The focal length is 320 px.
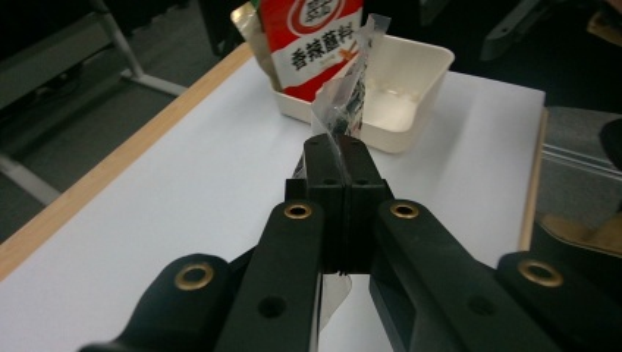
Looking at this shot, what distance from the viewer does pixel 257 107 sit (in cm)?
53.0

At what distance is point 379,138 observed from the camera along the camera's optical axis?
0.42 metres

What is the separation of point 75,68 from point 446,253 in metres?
2.42

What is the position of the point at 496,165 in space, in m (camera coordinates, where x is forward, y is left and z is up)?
(0.415, -0.243, 0.015)

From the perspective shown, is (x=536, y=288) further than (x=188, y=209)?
No

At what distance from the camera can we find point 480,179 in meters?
0.40

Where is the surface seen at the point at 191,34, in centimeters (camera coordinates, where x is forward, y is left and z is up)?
(215.8, 81.5, 96.8)

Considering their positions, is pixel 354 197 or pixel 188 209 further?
pixel 188 209

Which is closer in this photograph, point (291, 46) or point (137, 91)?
point (291, 46)

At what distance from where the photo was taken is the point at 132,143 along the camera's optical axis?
20.30 inches

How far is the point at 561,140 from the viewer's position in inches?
50.67

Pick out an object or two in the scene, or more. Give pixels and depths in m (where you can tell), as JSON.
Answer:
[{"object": "cream plastic tray", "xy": [411, 88], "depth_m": 0.490}, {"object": "crinkled film", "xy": [339, 110]}]

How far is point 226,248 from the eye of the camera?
37.0 centimetres

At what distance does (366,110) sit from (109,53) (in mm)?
2244

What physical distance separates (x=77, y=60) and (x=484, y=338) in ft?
6.58

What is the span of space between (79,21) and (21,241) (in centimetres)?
154.3

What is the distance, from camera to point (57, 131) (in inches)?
63.32

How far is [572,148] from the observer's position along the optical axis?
1254mm
